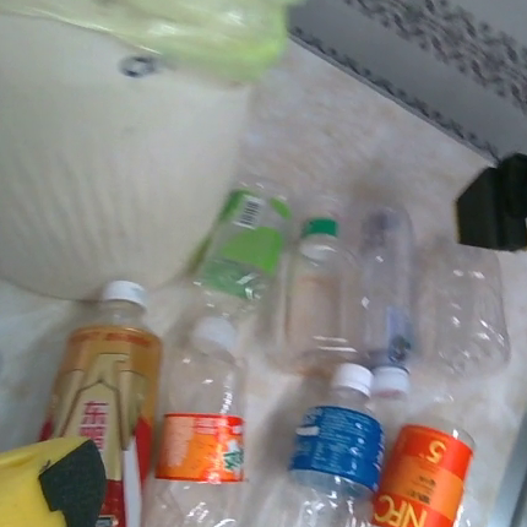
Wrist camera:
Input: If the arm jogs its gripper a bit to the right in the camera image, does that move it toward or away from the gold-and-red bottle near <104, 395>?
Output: away from
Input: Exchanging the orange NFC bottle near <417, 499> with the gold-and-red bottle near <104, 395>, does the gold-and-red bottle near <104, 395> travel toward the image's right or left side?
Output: right
